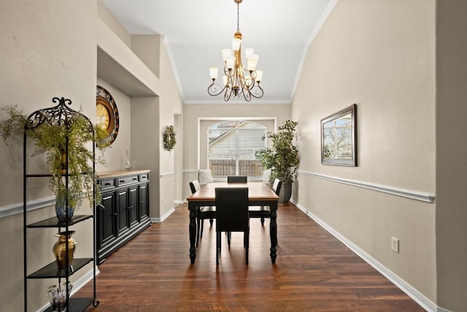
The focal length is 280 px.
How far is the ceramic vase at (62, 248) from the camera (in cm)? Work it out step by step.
Opposite edges: (64, 231), (64, 269)
True span ≈ 24.7 cm
Apparent span = 269 - 231 = 38 px
Depth = focal length · true span / apparent span = 280 · 24.7 / 38 = 182.0 cm
